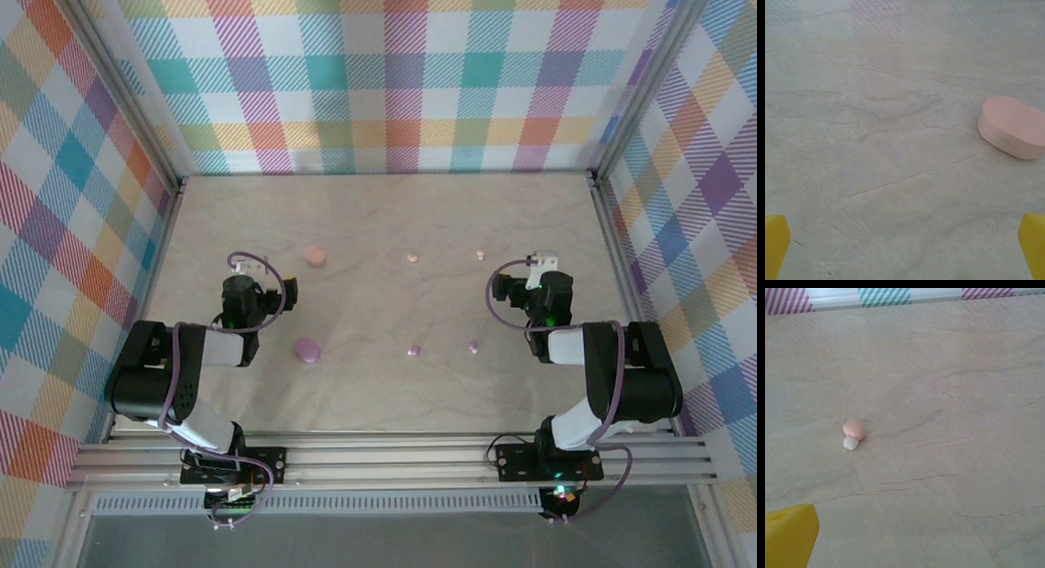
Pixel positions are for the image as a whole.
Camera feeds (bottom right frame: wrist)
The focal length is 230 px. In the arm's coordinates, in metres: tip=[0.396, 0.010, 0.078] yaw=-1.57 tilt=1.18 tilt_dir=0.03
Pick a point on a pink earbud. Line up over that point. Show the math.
Pink earbud: at (853, 432)
Spot straight below the gripper: (938, 554)
Gap right in the image ≈ -0.070 m
Gap up in the image ≈ 0.093 m
Image right, in the arm's axes = (cos(yaw), sin(yaw)) = (cos(-1.57), sin(-1.57)) = (0.001, -1.000)
Image up, in the arm's axes = (-sin(yaw), cos(yaw)) = (1.000, 0.001)
Move = gap right · image right + gap up · image up = -0.070 · (0.001, -1.000) + 0.093 · (1.000, 0.001) = (0.093, 0.070) m
Goal = tip + move = (0.396, 0.010) + (0.093, 0.070) = (0.489, 0.080) m
Distance to move = √(0.093² + 0.070²) = 0.116 m
Lined up before moving (within 0.02 m)? 0.116 ≥ 0.02, so no
